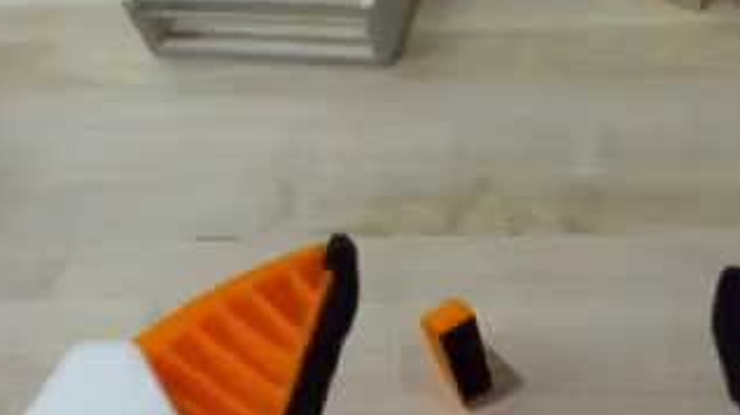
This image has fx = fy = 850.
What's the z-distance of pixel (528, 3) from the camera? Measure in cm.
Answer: 62.2 cm or so.
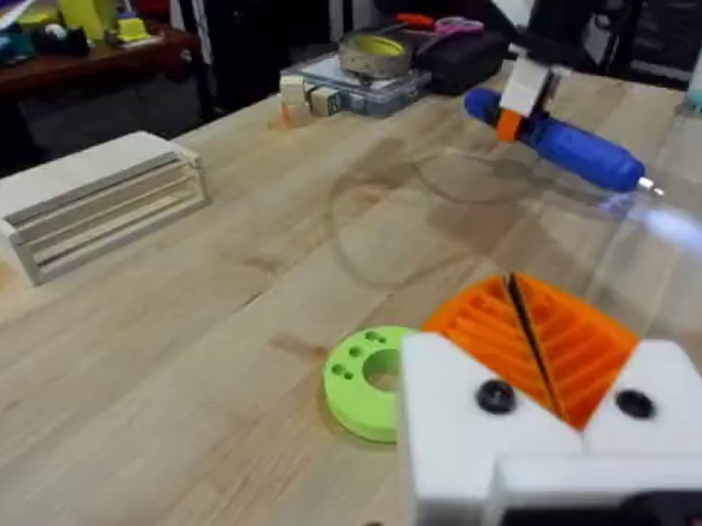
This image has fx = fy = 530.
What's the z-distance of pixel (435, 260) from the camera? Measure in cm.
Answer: 47.9 cm or so.
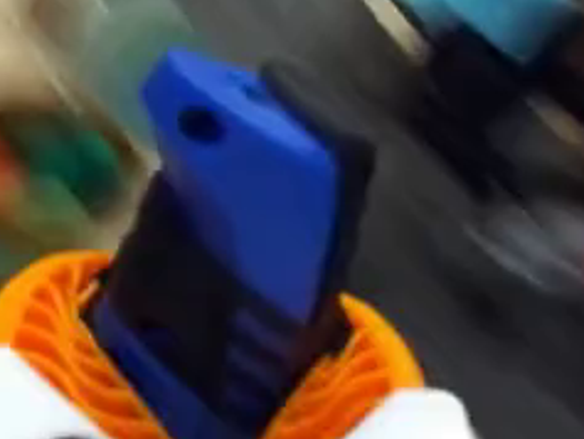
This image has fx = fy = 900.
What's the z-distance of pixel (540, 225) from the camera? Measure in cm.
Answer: 297.9 cm or so.
